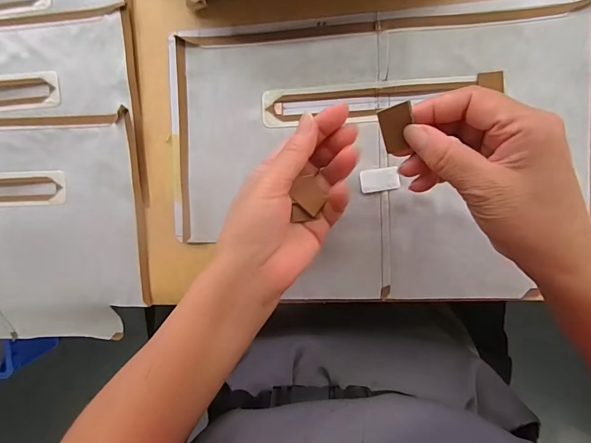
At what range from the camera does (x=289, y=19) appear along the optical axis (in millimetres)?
345

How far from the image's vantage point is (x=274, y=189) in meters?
0.258

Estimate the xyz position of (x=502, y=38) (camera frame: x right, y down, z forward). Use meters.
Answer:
(0.167, -0.149, 0.329)

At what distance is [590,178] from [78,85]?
1.500 ft

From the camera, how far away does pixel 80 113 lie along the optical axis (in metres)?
0.356

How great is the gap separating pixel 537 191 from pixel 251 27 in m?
0.266

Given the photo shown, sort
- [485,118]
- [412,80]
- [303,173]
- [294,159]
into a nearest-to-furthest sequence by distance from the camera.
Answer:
[485,118]
[294,159]
[303,173]
[412,80]

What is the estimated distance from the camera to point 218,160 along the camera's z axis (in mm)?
352

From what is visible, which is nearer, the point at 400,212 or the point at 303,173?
the point at 303,173

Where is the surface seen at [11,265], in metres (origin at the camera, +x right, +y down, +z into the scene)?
(-0.288, 0.045, 0.370)

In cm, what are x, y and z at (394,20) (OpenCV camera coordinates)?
(8.2, -16.9, 33.5)

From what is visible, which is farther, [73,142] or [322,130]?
[73,142]

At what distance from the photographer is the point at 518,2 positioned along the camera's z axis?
332mm

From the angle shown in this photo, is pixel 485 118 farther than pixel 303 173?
No

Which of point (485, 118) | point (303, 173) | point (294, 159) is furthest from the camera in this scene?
point (303, 173)

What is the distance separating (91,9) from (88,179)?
0.156m

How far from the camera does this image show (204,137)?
0.352 m

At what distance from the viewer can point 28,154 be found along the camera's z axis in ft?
1.168

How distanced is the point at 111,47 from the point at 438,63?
0.290 meters

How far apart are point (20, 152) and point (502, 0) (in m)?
0.449

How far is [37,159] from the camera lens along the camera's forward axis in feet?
1.171

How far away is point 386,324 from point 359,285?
0.423ft

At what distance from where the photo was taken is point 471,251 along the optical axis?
0.338m
